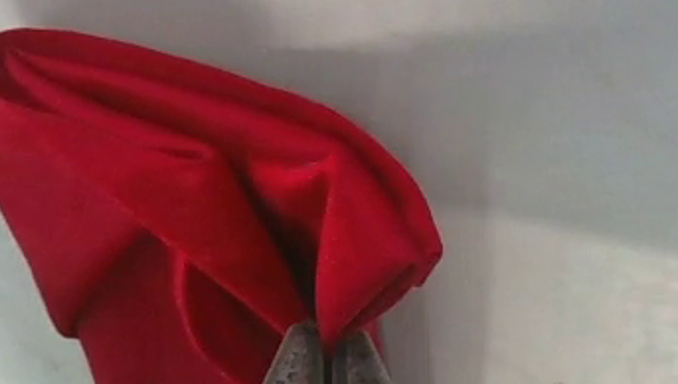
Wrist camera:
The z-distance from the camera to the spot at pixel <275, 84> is 16.9 cm.
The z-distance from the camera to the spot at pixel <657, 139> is 12.8 cm.
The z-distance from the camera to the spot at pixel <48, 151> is 17.8 cm.
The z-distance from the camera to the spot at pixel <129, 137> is 16.8 cm.
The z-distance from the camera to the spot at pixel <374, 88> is 15.5 cm.
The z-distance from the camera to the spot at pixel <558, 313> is 15.4 cm.
